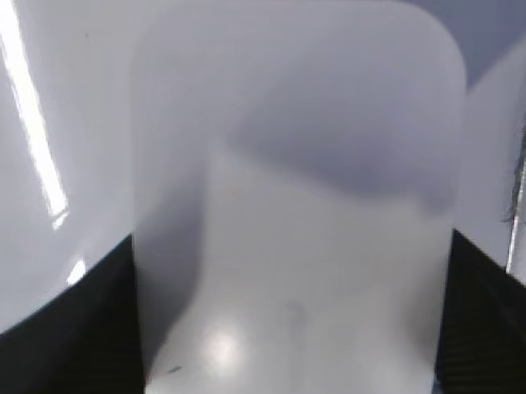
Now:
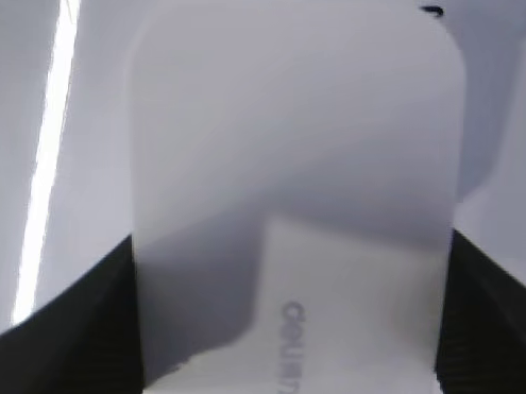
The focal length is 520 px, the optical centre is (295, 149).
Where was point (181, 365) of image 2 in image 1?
moved
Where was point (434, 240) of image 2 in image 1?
moved
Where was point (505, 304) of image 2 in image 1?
on the gripper
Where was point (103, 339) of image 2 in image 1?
on the gripper
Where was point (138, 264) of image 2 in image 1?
on the gripper
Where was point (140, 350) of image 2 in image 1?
on the gripper
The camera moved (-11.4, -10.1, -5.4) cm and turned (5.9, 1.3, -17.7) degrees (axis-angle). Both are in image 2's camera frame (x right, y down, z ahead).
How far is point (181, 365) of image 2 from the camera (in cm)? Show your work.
In image 1: it moved, so can't triangulate
Depth ≈ 10.2 cm
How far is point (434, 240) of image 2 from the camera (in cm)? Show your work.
In image 1: it moved, so can't triangulate
Depth ≈ 10.0 cm
